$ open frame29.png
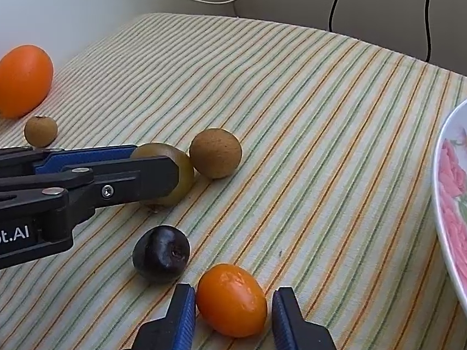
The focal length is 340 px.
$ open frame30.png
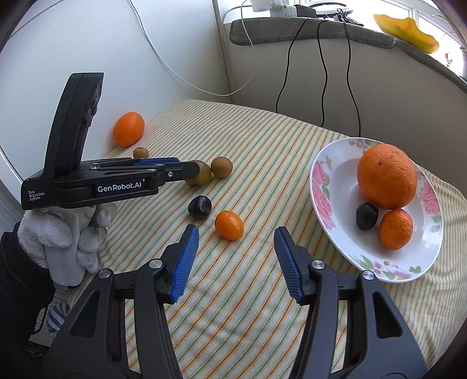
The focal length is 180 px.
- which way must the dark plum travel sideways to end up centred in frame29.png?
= right
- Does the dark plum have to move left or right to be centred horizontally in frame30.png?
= left
